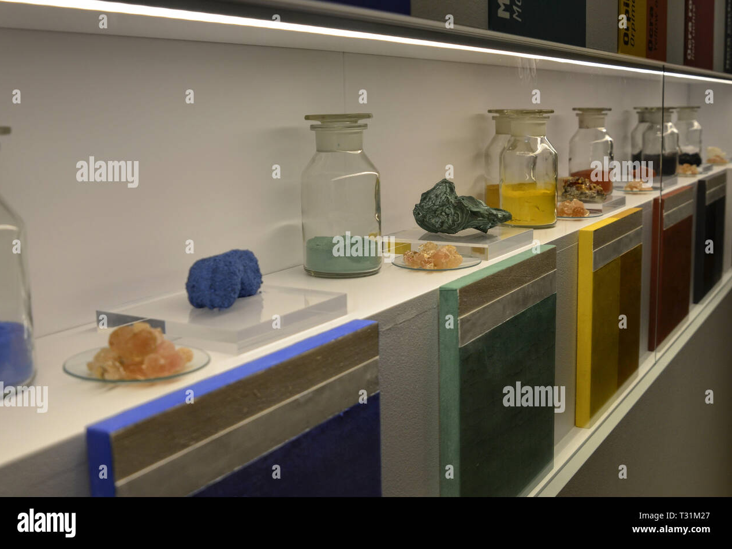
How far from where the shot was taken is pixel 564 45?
1523mm

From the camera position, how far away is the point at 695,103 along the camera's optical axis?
354 cm

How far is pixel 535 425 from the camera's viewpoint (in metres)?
1.41

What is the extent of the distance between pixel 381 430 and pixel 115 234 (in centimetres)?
42

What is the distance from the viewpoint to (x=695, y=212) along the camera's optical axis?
2767mm

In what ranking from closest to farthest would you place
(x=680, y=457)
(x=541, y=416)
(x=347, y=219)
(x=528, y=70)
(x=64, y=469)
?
(x=64, y=469), (x=347, y=219), (x=541, y=416), (x=528, y=70), (x=680, y=457)

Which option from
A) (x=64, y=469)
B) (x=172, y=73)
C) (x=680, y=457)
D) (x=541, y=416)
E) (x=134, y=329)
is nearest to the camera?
(x=64, y=469)

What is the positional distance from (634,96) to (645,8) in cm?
48

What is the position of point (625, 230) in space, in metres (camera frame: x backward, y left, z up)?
(-1.92, -0.65, 0.11)

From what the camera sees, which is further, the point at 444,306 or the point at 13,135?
the point at 444,306

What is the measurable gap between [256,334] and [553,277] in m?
0.80

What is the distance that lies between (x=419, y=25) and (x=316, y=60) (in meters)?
0.30

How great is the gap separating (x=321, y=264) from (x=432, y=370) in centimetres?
24

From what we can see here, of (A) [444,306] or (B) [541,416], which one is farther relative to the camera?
(B) [541,416]

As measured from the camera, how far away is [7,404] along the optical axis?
667mm

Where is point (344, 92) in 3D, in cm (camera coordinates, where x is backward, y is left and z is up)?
(-135, 4, 32)

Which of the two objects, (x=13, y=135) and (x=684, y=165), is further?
(x=684, y=165)

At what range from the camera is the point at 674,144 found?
287 centimetres

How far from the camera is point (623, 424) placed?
1917 mm

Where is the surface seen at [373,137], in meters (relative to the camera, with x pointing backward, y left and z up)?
(-1.45, -0.01, 0.26)

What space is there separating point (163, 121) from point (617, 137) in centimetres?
192

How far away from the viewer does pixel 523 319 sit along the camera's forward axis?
52.9 inches
